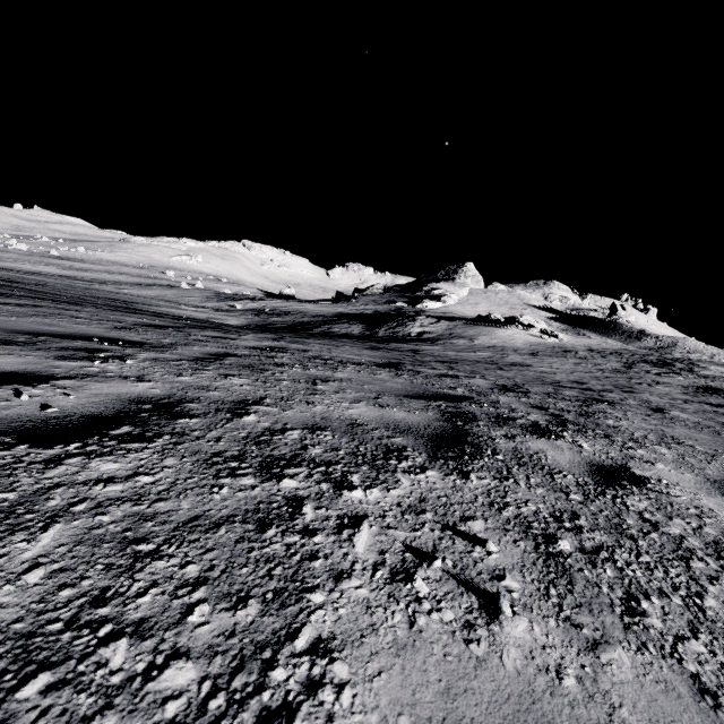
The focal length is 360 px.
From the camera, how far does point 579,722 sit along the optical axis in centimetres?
80

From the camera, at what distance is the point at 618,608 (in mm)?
1193

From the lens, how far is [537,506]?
1831 millimetres

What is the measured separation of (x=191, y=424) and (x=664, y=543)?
246 cm

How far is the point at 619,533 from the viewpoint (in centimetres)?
171

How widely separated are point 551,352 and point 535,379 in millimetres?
15346

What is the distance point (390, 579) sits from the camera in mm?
1130

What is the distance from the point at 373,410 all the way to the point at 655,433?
365 cm

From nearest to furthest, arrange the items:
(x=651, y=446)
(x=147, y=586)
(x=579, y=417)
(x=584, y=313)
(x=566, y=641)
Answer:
1. (x=147, y=586)
2. (x=566, y=641)
3. (x=651, y=446)
4. (x=579, y=417)
5. (x=584, y=313)

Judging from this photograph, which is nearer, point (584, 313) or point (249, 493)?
point (249, 493)

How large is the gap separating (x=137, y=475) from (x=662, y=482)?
3.16 metres

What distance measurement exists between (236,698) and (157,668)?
0.59 ft

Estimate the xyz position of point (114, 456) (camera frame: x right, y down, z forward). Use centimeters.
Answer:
(-107, 41, 157)

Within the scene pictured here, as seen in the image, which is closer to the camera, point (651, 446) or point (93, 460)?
point (93, 460)

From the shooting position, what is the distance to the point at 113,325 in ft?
18.0

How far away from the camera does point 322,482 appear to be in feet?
5.47

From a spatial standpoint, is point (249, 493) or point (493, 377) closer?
point (249, 493)

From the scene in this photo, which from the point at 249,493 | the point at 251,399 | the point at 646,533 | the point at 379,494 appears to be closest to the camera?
the point at 249,493

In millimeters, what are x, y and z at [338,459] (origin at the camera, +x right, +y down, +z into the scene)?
(-125, 526, 1947)

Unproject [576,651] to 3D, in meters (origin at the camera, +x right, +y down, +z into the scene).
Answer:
(0.59, 0.79, 0.99)

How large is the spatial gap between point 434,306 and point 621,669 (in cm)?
5569

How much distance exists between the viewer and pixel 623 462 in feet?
9.51

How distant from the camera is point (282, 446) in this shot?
199 cm
